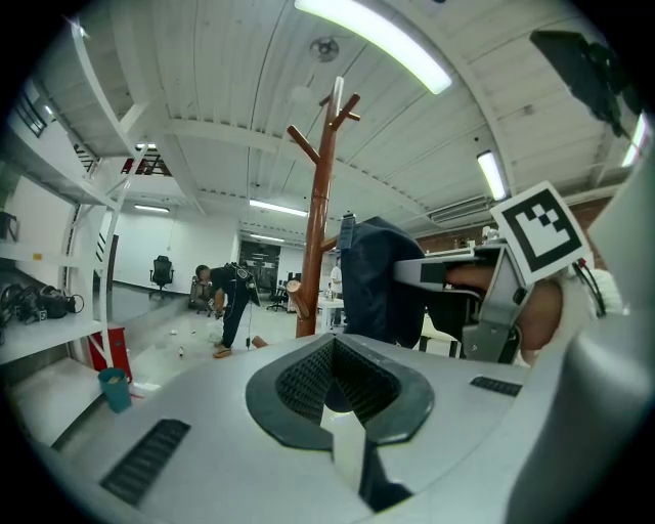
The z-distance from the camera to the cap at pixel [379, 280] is 0.6 ft.
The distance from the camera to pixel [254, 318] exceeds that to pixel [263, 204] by 2.2 ft.
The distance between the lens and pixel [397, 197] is 8.8 ft.
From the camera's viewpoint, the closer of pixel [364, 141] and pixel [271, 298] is pixel [364, 141].
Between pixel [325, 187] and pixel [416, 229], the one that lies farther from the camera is pixel [416, 229].
